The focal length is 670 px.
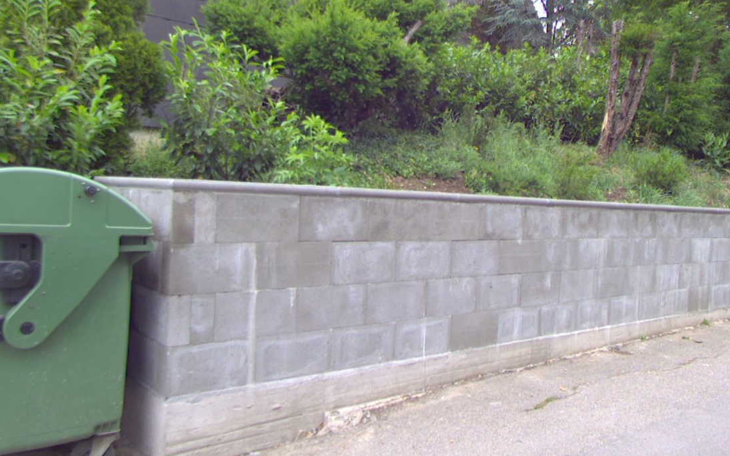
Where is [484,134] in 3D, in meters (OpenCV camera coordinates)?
(1.47, -1.10, 8.03)

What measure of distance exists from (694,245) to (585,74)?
5751 mm

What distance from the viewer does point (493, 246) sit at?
4829 mm

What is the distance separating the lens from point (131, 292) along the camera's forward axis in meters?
3.37

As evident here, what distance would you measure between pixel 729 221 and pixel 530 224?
347cm

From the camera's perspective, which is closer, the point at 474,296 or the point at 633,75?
the point at 474,296

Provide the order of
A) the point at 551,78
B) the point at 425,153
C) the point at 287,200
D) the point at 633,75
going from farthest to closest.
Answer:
the point at 551,78 → the point at 633,75 → the point at 425,153 → the point at 287,200

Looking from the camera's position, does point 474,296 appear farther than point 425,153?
No

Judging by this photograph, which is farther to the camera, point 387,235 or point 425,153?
point 425,153

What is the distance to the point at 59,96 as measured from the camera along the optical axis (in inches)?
167

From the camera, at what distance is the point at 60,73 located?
4533 millimetres

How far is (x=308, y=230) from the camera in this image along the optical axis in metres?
3.84

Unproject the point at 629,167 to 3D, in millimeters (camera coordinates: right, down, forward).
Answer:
(3970, -873, 9713)

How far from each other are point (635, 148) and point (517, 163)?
15.9 ft

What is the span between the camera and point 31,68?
14.8 ft

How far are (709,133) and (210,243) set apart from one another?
11.1 meters

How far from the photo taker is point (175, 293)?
11.1ft

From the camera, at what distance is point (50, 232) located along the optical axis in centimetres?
295

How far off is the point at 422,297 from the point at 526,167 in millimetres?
3635

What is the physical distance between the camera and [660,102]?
1187 cm

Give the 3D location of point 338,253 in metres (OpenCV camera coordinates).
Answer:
(-0.15, 0.14, 3.99)

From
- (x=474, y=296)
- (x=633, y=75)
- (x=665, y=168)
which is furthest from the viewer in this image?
(x=633, y=75)

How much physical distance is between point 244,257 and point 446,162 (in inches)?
150
